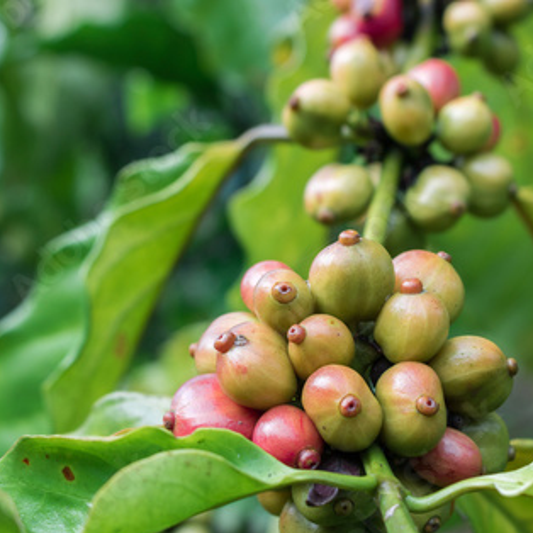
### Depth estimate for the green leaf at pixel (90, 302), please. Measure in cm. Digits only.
22.5

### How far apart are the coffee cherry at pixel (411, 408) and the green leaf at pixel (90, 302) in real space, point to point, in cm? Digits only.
7.7

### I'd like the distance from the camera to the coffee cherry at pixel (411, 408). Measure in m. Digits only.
0.170

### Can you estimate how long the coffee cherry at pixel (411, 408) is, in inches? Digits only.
0.5

